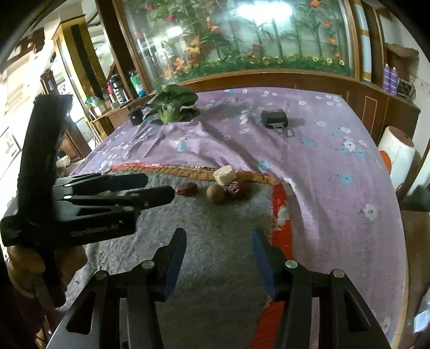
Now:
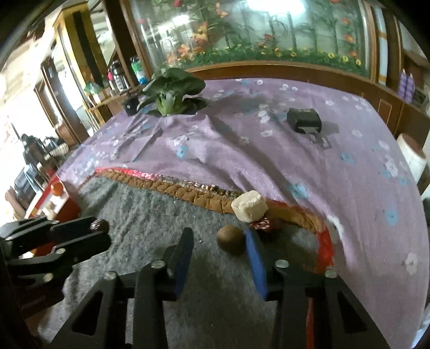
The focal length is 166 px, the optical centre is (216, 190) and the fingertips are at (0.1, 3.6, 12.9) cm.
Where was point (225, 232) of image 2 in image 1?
[212, 189]
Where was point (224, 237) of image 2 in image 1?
[210, 192]
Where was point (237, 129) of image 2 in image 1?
[223, 130]
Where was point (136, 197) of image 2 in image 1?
[149, 179]
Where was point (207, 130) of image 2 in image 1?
[200, 132]
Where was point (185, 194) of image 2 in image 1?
[184, 172]
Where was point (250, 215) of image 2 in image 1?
[222, 181]
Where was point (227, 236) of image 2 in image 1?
[213, 191]
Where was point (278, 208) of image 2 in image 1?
[245, 174]
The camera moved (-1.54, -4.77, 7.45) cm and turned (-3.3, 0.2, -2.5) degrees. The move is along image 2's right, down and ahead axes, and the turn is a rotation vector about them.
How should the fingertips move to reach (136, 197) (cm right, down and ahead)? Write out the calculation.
Match in image 1: (149, 179)
Lens distortion: small
With the camera's turn undone = (149, 179) rotated by (3.3, -0.2, 2.5) degrees = (149, 166)
Shift in y = 166 − 197 = -31 px
Pixels from centre = 166 − 190 = -24 px
Depth = (focal length × move down − pixels from centre × move ahead) ÷ shift = (166 × (-4.77) − (-24) × 7.45) ÷ (-31) = (-791.82 − (-178.8)) ÷ (-31) = -613.02 ÷ (-31) = 19.8 cm
Right of the camera ≈ -10.4 cm
Down from the camera ≈ 0.9 cm
Offset = (right, down, depth) − fingertips = (-10.4, 0.9, 19.8) − (0.1, 3.6, 12.9) = (-10.5, -2.7, 6.9) cm
Would the fingertips close on that exact spot? no
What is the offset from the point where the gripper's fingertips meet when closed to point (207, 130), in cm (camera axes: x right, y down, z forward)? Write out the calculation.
Match in image 1: (200, 132)
Lens distortion: too large to triangulate
Estimated depth ≈ 24.5 cm
Right of the camera ≈ -1.5 cm
Down from the camera ≈ -9.3 cm
Offset = (right, down, depth) − fingertips = (-1.5, -9.3, 24.5) − (0.1, 3.6, 12.9) = (-1.6, -12.9, 11.6) cm
Would the fingertips close on that exact spot? no
